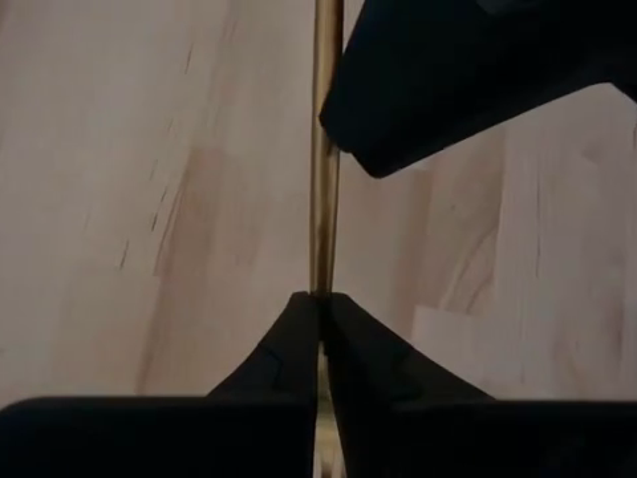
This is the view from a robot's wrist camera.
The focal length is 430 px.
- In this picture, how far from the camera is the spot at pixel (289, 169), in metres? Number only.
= 0.240
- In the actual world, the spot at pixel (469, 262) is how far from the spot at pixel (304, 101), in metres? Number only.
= 0.135
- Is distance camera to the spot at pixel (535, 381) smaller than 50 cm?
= Yep
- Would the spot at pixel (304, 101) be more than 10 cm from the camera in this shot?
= Yep
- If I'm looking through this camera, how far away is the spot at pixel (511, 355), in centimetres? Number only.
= 26.0
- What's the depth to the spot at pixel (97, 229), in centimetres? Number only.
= 20.9
